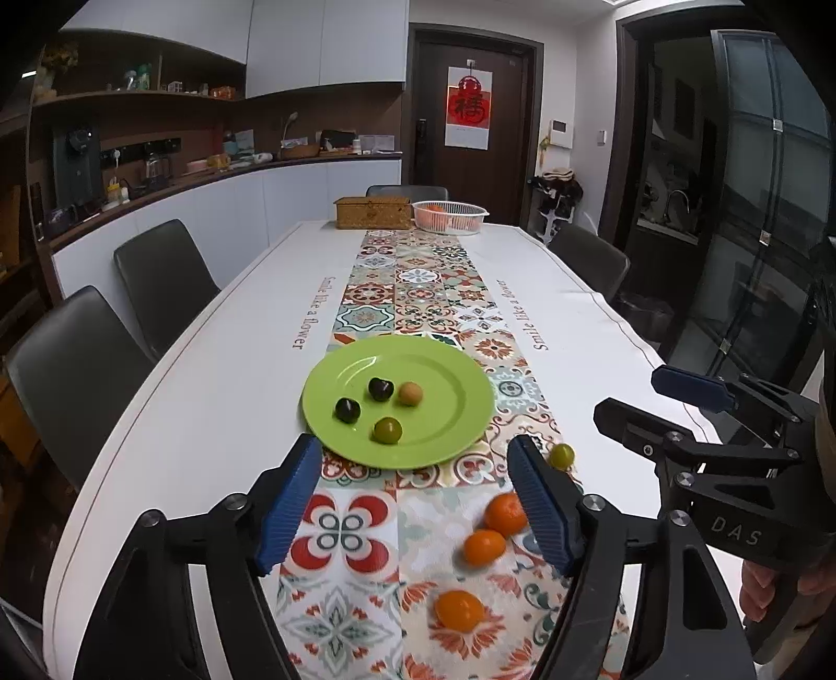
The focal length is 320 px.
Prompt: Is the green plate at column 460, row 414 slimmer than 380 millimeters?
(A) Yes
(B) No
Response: A

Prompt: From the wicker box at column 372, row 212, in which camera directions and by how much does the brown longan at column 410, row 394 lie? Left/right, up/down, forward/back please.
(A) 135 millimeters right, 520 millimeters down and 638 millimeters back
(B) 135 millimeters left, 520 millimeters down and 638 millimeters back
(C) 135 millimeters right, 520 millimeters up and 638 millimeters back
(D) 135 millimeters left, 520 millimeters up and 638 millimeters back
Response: A

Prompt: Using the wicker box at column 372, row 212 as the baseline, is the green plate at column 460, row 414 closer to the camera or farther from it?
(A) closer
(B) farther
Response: A

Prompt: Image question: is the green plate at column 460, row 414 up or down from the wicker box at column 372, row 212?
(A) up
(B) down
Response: B

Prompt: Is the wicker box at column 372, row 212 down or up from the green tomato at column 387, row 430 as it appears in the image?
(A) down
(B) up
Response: B

